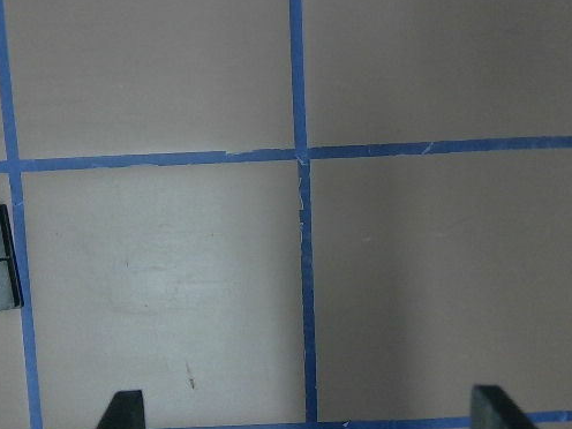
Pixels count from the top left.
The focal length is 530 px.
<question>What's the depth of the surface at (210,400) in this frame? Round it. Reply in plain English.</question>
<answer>The picture puts the surface at (210,400) at a depth of 47 centimeters.</answer>
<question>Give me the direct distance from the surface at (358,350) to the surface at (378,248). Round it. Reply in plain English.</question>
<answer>A string stretched from the surface at (358,350) to the surface at (378,248) would measure 9 centimeters.</answer>
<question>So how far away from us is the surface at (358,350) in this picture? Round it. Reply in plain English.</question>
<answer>The estimated depth of the surface at (358,350) from the camera is 47 centimeters.</answer>
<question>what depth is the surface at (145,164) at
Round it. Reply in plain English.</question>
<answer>The distance between the lens and the surface at (145,164) is 44 centimeters.</answer>
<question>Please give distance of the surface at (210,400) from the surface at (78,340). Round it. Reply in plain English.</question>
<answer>The surface at (210,400) and the surface at (78,340) sit about 13 centimeters from each other.</answer>
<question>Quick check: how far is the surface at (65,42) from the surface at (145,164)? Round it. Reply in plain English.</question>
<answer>The 3D distance between the surface at (65,42) and the surface at (145,164) comes to 12 centimeters.</answer>
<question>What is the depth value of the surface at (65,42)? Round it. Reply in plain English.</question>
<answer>The depth of the surface at (65,42) is 42 centimeters.</answer>
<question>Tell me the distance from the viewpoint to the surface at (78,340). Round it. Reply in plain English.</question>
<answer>From where the picture was taken, the surface at (78,340) is about 46 centimeters away.</answer>
